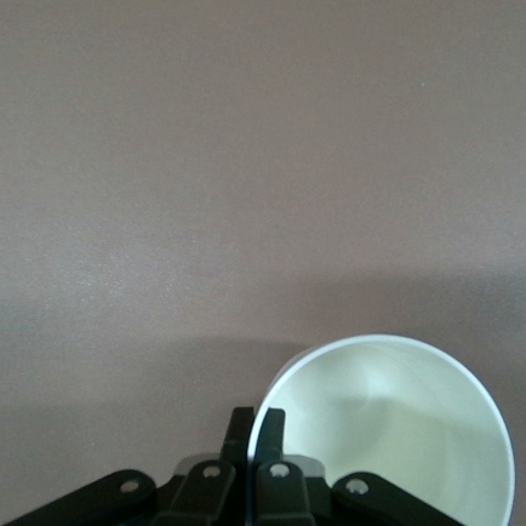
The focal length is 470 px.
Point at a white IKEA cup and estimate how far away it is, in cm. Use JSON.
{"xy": [386, 406], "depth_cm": 20.0}
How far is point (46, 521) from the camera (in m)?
0.098
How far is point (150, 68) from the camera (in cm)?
23.6
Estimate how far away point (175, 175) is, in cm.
23.5
